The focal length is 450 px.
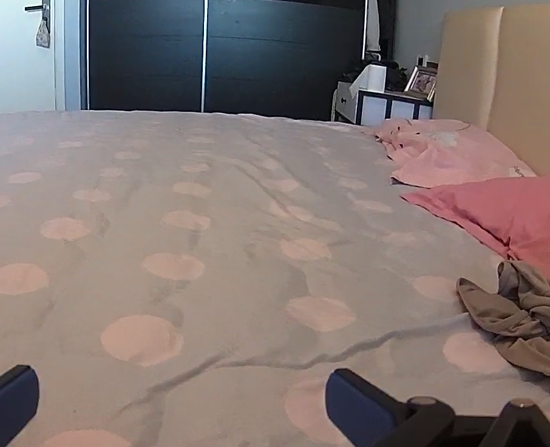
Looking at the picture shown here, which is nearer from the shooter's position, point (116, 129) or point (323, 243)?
point (323, 243)

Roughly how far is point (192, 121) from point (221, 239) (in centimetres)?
95.8

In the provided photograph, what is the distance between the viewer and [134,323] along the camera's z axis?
1.306 feet

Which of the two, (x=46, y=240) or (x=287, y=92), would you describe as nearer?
(x=46, y=240)

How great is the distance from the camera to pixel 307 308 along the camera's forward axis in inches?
18.30

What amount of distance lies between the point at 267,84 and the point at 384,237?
2.023 m

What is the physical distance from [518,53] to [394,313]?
1.107 m

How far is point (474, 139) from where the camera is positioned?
122.7 centimetres

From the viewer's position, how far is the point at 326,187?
88.9cm

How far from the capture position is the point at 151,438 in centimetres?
27.5

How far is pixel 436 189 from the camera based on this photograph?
872 mm

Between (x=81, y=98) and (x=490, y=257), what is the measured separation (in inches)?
95.96

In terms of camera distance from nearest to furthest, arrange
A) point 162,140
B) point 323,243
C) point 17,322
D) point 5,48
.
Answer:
point 17,322
point 323,243
point 162,140
point 5,48

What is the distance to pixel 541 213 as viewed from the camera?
0.661 m

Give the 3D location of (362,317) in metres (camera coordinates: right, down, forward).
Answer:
(0.093, 0.095, 0.459)

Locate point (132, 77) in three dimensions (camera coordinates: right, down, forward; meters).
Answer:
(-0.794, -0.863, 2.462)

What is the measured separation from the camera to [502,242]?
0.701 m

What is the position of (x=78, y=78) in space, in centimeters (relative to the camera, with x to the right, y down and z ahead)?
(-111.0, -87.3, 238.9)

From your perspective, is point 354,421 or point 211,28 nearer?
point 354,421

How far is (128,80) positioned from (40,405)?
248.5 cm

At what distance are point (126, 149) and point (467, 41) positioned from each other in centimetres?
125.5

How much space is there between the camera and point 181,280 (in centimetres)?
48.8

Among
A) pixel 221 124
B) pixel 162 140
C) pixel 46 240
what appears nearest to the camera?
pixel 46 240
